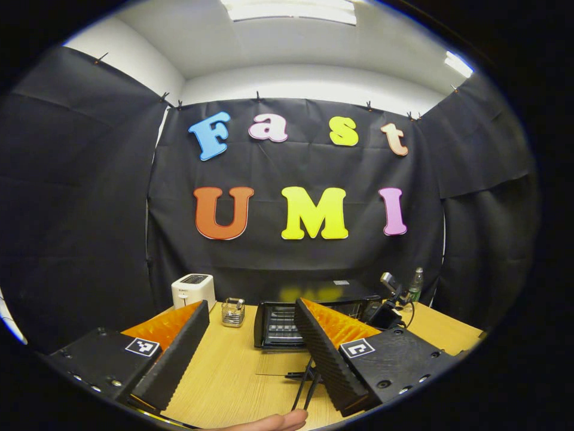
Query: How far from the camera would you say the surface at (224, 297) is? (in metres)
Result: Maybe 0.838 metres.
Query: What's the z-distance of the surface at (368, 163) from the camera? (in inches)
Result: It's 39.9 inches away.
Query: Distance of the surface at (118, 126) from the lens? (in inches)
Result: That's 22.3 inches.
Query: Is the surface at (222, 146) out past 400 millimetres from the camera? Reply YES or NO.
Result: YES.
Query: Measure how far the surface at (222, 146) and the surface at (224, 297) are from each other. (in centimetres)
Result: Looks like 94.5 centimetres.
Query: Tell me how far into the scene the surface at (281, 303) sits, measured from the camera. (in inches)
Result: Roughly 16.4 inches.
